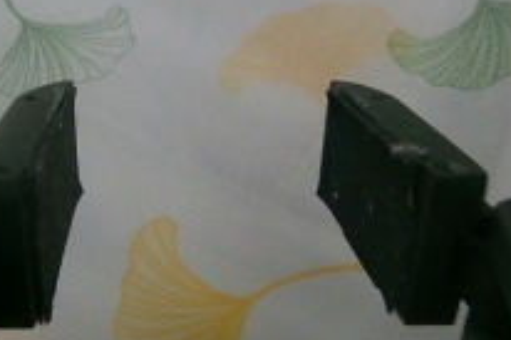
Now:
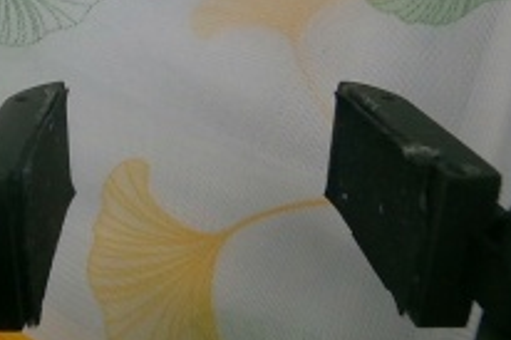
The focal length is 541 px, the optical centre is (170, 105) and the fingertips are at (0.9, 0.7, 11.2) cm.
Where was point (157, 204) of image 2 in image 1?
[185, 265]
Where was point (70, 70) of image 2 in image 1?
[99, 124]
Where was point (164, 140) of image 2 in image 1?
[193, 198]
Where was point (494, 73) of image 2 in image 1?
out of view
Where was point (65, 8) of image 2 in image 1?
[94, 58]
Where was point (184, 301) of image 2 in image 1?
out of view
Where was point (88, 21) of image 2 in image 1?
[117, 72]
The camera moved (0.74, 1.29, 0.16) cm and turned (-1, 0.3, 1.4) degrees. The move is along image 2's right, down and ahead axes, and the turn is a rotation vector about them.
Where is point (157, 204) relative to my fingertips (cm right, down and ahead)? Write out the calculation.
Same point in image 1: (185, 265)
Lens distortion: small
Without the rotation = (185, 265) rotated by (1, -0.3, -1.4) degrees = (186, 254)
Shift in y = 254 − 204 = 50 px
Pixels from centre = 254 − 105 = 149 px
Depth = (focal length × move down − pixels from centre × move ahead) ÷ shift = (541 × 1.29 − 149 × 0.16) ÷ 50 = (697.89 − 23.84) ÷ 50 = 674.05 ÷ 50 = 13.5 cm
Right of the camera = (x − centre x) × depth ÷ focal length = (157 − 170) × 13.5 ÷ 541 = -0.3 cm
Down from the camera = (y − centre y) × depth ÷ focal length = (204 − 105) × 13.5 ÷ 541 = 2.5 cm
Offset = (right, down, depth) − fingertips = (-0.3, 2.5, 13.5) − (0.9, 0.7, 11.2) = (-1.2, 1.8, 2.3) cm
Would the fingertips close on that exact spot? no
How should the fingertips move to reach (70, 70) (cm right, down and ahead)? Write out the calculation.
Same point in image 1: (99, 124)
Lens distortion: small
Without the rotation = (99, 124) rotated by (1, -0.3, -1.4) degrees = (97, 116)
Shift in y = 116 − 70 = 46 px
Pixels from centre = 116 − 105 = 11 px
Depth = (focal length × move down − pixels from centre × move ahead) ÷ shift = (541 × 1.29 − 11 × 0.16) ÷ 46 = (697.89 − 1.76) ÷ 46 = 696.13 ÷ 46 = 15.1 cm
Right of the camera = (x − centre x) × depth ÷ focal length = (70 − 170) × 15.1 ÷ 541 = -2.8 cm
Down from the camera = (y − centre y) × depth ÷ focal length = (70 − 105) × 15.1 ÷ 541 = -1.0 cm
Offset = (right, down, depth) − fingertips = (-2.8, -1.0, 15.1) − (0.9, 0.7, 11.2) = (-3.7, -1.7, 3.9) cm
Would the fingertips close on that exact spot? no
